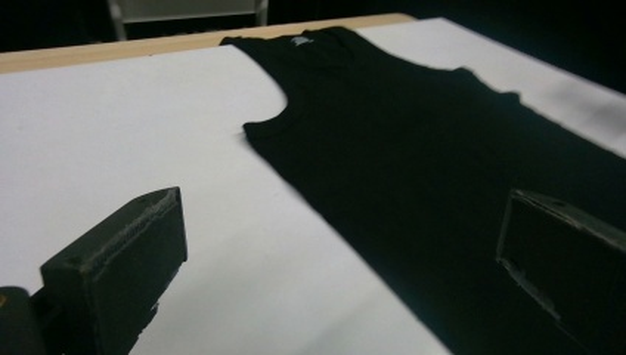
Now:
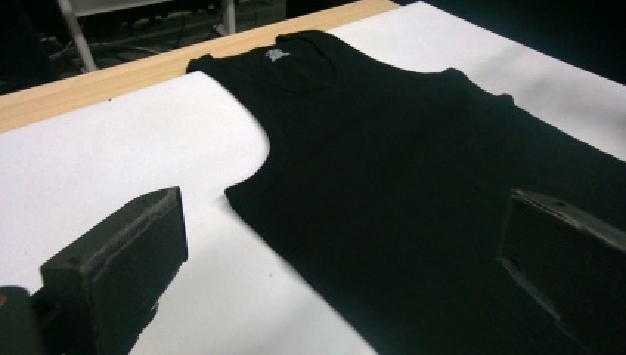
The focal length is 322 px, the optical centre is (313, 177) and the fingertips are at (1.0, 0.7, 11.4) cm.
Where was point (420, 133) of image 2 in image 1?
[426, 112]
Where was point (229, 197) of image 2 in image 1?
[246, 131]
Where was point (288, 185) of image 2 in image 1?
[301, 131]
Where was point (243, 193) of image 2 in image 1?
[259, 131]
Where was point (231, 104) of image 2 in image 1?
[256, 70]
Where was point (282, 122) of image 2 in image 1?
[301, 87]
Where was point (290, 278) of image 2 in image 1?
[294, 199]
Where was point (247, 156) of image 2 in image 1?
[266, 107]
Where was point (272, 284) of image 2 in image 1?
[277, 203]
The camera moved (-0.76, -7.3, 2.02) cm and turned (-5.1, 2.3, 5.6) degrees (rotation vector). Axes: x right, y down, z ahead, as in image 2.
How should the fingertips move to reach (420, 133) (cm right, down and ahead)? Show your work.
Same point in image 1: (426, 112)
Lens distortion: small
Corrected for the turn = (426, 112) rotated by (5.1, -2.3, -5.6) degrees = (406, 72)
Parallax in y = 72 − 133 = -61 px
Pixels from centre = 72 − 177 = -105 px
Depth = (focal length × move down − pixels from centre × move ahead) / parallax = (322 × (-7.3) − (-105) × 2.02) / (-61) = (-2350.6 − (-212.1)) / (-61) = -2138.5 / (-61) = 35.1 cm
Right of the camera = (x − centre x) × depth / focal length = (420 − 313) × 35.1 / 322 = 11.7 cm
Down from the camera = (y − centre y) × depth / focal length = (133 − 177) × 35.1 / 322 = -4.8 cm
From the fingertips = (right, down, depth) − fingertips = (11.7, -4.8, 35.1) − (1.0, 0.7, 11.4) = (10.7, -5.5, 23.7) cm
Between the fingers? no
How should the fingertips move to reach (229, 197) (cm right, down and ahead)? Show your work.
Same point in image 1: (246, 131)
Lens distortion: small
Corrected for the turn = (246, 131) rotated by (5.1, -2.3, -5.6) degrees = (225, 108)
Parallax in y = 108 − 197 = -89 px
Pixels from centre = 108 − 177 = -69 px
Depth = (focal length × move down − pixels from centre × move ahead) / parallax = (322 × (-7.3) − (-69) × 2.02) / (-89) = (-2350.6 − (-139.38)) / (-89) = -2211.22 / (-89) = 24.8 cm
Right of the camera = (x − centre x) × depth / focal length = (229 − 313) × 24.8 / 322 = -6.5 cm
Down from the camera = (y − centre y) × depth / focal length = (197 − 177) × 24.8 / 322 = 1.5 cm
From the fingertips = (right, down, depth) − fingertips = (-6.5, 1.5, 24.8) − (1.0, 0.7, 11.4) = (-7.5, 0.8, 13.4) cm
Between the fingers? no
